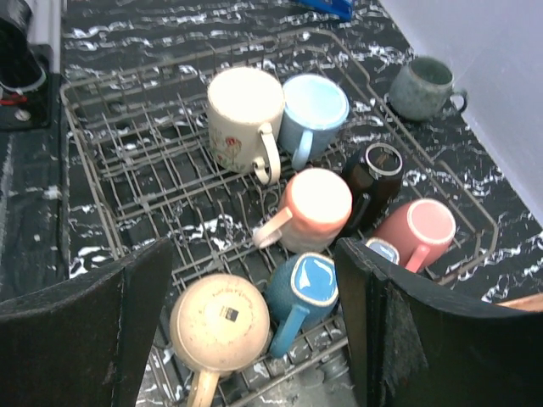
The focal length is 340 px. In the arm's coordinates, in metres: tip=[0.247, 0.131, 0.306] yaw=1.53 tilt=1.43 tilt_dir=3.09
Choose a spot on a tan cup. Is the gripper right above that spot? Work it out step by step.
Tan cup: at (219, 321)
Spot straight below the gripper: (235, 329)
Gap right in the image ≈ -0.015 m
Gap up in the image ≈ 0.006 m
Image right, in the arm's axes = (cos(yaw), sin(yaw)) = (cos(1.53), sin(1.53)) = (0.041, 0.999)
Image up, in the arm's axes = (-sin(yaw), cos(yaw)) = (-0.999, 0.041)
Move = gap right * image right + gap up * image up = -0.015 * (0.041, 0.999) + 0.006 * (-0.999, 0.041) = (-0.007, -0.015) m
New position = tip + move = (0.247, 0.131) + (-0.007, -0.015) = (0.240, 0.116) m
Length of the move = sqrt((-0.007)^2 + (-0.015)^2) = 0.017 m
Lined up (within 0.02 m)? 0.017 < 0.02, so yes
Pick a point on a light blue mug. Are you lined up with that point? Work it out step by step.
Light blue mug: at (316, 114)
Spot straight below the gripper: (235, 329)
Gap right in the image ≈ 0.098 m
Gap up in the image ≈ 0.289 m
Image right, in the arm's axes = (cos(yaw), sin(yaw)) = (cos(1.53), sin(1.53)) = (0.041, 0.999)
Image up, in the arm's axes = (-sin(yaw), cos(yaw)) = (-0.999, 0.041)
Move = gap right * image right + gap up * image up = 0.098 * (0.041, 0.999) + 0.289 * (-0.999, 0.041) = (-0.285, 0.110) m
New position = tip + move = (0.247, 0.131) + (-0.285, 0.110) = (-0.038, 0.241) m
Length of the move = sqrt((-0.285)^2 + 0.110^2) = 0.305 m
Lined up (within 0.02 m)? 0.305 >= 0.02, so no
